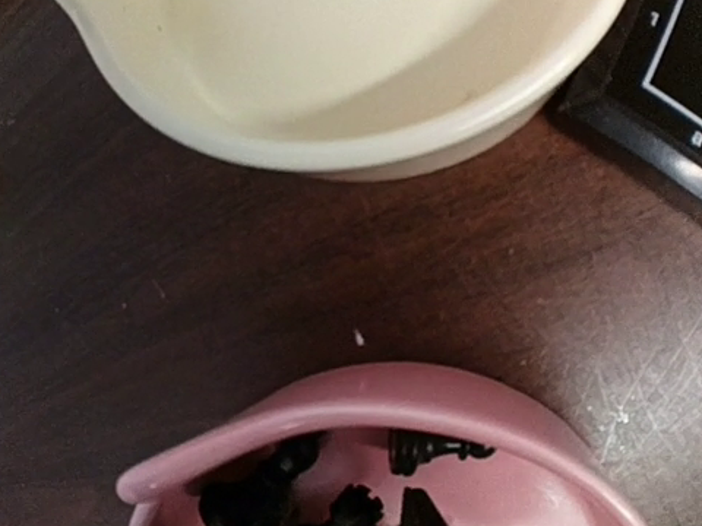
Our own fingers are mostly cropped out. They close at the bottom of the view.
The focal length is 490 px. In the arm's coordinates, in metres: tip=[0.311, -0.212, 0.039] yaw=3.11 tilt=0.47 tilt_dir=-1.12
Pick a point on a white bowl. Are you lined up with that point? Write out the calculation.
White bowl: at (353, 35)
Where the gripper would land: (368, 473)
Gap right in the picture ≈ -0.004 m
Gap up in the picture ≈ 0.104 m
Picture right, in the arm's axes = (cos(yaw), sin(yaw)) = (cos(3.11), sin(3.11)) = (-1.000, 0.032)
Picture up, in the arm's axes = (-sin(yaw), cos(yaw)) = (-0.032, -1.000)
Move = gap right * picture right + gap up * picture up = -0.004 * (-1.000, 0.032) + 0.104 * (-0.032, -1.000) = (0.001, -0.104) m
Target = tip + move = (0.311, -0.212) + (0.001, -0.104) = (0.312, -0.316) m
Length of the move = sqrt(0.001^2 + (-0.104)^2) = 0.104 m
Lined up (within 0.02 m)? 0.104 >= 0.02, so no
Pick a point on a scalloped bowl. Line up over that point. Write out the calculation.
Scalloped bowl: at (531, 504)
Where the gripper would land: (368, 473)
Gap right in the picture ≈ 0.039 m
Gap up in the picture ≈ -0.006 m
Picture right, in the arm's axes = (cos(yaw), sin(yaw)) = (cos(3.11), sin(3.11)) = (-1.000, 0.032)
Picture up, in the arm's axes = (-sin(yaw), cos(yaw)) = (-0.032, -1.000)
Move = gap right * picture right + gap up * picture up = 0.039 * (-1.000, 0.032) + (-0.006) * (-0.032, -1.000) = (-0.039, 0.007) m
Target = tip + move = (0.311, -0.212) + (-0.039, 0.007) = (0.272, -0.205) m
Length of the move = sqrt((-0.039)^2 + 0.007^2) = 0.040 m
Lined up before the move (within 0.02 m)? 0.040 >= 0.02, so no
